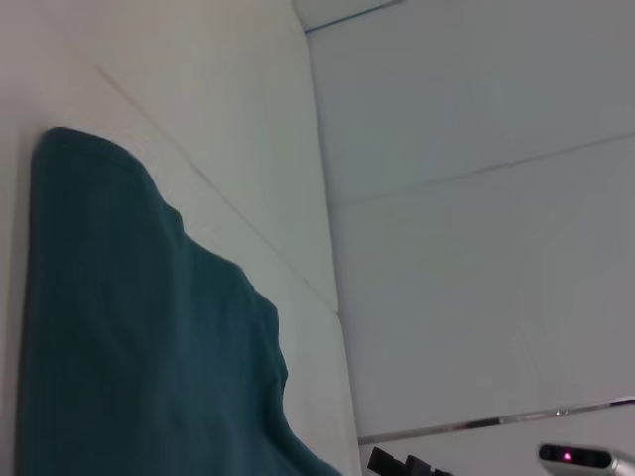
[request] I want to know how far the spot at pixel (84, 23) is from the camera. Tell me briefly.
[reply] It's about 40.8 cm away.
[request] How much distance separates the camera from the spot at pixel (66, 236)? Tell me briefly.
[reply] Approximately 30.6 cm.
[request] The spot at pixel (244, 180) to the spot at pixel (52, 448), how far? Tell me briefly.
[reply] Roughly 41.0 cm in a straight line.
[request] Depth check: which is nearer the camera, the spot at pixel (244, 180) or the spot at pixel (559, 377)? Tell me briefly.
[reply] Closer: the spot at pixel (244, 180)
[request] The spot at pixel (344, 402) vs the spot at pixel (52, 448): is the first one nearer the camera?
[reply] no
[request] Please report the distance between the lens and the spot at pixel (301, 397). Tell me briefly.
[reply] Roughly 66.4 cm from the viewpoint.
